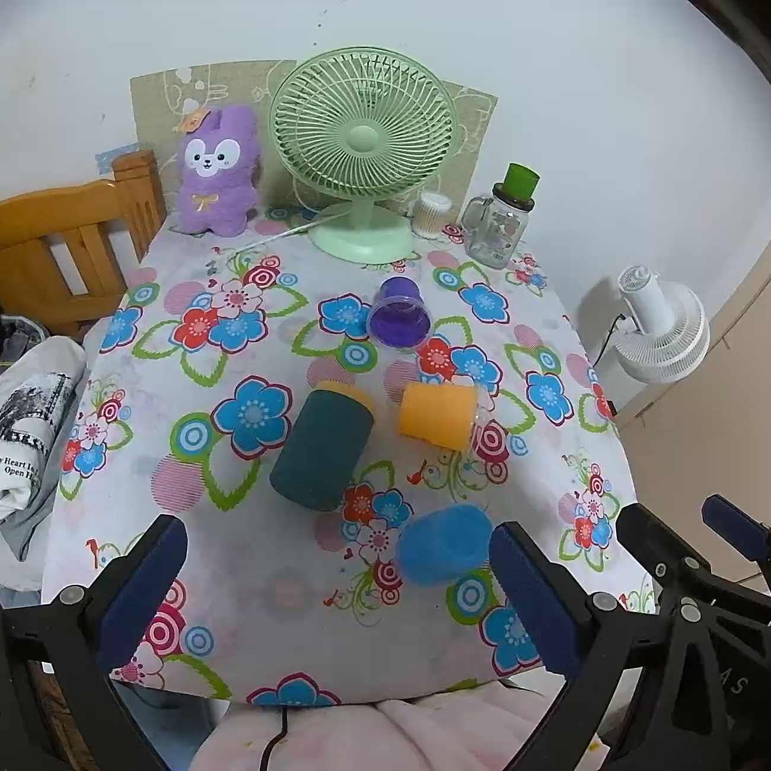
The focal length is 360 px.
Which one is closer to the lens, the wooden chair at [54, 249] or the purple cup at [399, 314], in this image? the purple cup
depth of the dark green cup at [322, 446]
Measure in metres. 0.309m
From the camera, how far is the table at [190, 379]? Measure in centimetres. 39.0cm
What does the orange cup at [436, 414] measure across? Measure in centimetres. 7.3cm
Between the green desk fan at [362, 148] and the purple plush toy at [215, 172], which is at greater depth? the purple plush toy
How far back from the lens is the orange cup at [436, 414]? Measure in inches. 13.1in
